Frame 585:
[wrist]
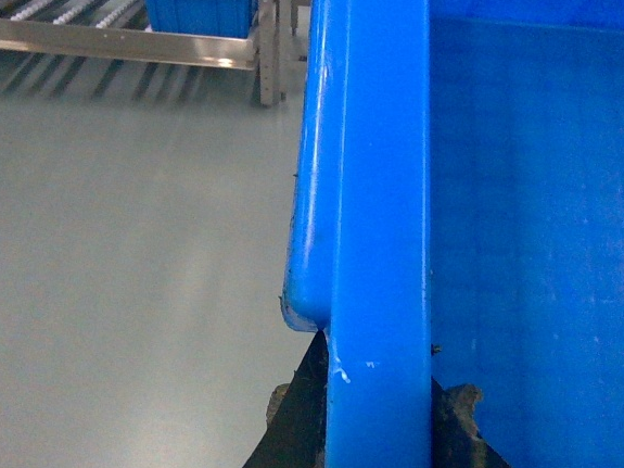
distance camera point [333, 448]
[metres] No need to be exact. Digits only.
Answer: 0.06
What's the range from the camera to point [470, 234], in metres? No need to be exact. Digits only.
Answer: 0.24
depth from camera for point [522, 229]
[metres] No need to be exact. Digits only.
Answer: 0.24
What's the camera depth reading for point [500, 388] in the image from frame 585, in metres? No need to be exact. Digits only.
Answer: 0.21
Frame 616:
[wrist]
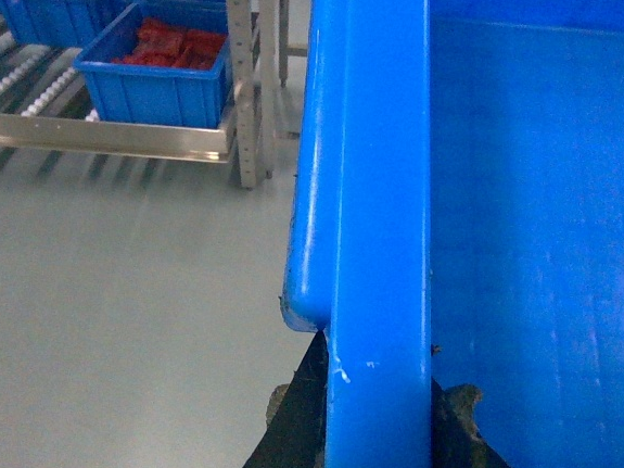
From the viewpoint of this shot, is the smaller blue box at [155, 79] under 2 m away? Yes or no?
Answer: yes
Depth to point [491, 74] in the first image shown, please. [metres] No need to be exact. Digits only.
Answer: 0.26
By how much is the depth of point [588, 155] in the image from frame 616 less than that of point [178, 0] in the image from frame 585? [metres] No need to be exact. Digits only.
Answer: 1.20
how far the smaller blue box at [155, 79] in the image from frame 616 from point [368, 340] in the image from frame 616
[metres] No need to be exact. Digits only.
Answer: 1.12
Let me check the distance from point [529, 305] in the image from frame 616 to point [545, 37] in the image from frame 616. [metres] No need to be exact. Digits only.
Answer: 0.17
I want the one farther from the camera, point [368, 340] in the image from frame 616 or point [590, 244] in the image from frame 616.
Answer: point [590, 244] in the image from frame 616
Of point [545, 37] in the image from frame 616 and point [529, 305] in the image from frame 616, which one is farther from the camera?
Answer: point [545, 37] in the image from frame 616
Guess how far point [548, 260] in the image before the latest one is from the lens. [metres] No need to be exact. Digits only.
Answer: 0.23
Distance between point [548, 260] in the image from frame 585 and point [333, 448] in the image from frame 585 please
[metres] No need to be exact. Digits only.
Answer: 0.21
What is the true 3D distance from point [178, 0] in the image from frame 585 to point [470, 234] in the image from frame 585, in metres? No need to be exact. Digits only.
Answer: 1.52
